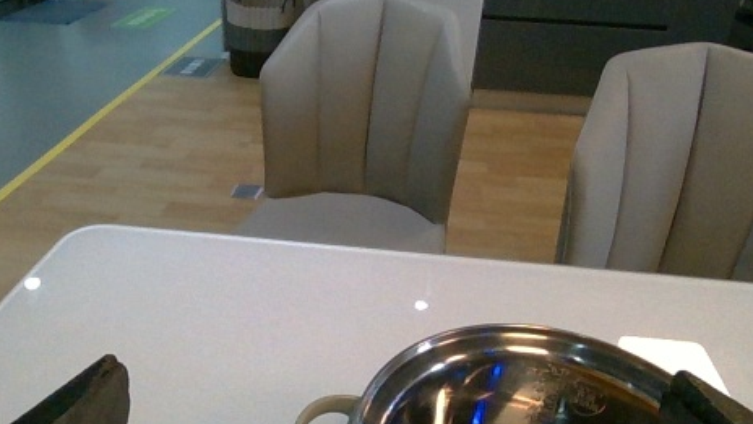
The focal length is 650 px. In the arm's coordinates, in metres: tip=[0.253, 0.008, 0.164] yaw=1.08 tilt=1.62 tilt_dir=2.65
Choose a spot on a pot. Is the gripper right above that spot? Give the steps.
Pot: at (529, 371)
Spot straight below the gripper: below the picture
Offset right in the picture ≈ 0.135 m
Offset up in the picture ≈ 0.278 m
Picture right, in the arm's axes = (cos(yaw), sin(yaw)) = (cos(1.08), sin(1.08)) = (0.471, 0.882)
Picture up, in the arm's axes = (-sin(yaw), cos(yaw)) = (-0.882, 0.471)
Move = offset right × picture right + offset up × picture up = 0.135 × (0.471, 0.882) + 0.278 × (-0.882, 0.471) = (-0.182, 0.250) m
Target = tip + move = (0.253, 0.008) + (-0.182, 0.250) = (0.071, 0.258) m
Distance to move = √((-0.182)² + 0.250²) = 0.309 m
Lined up (within 0.02 m)? 0.309 ≥ 0.02, so no
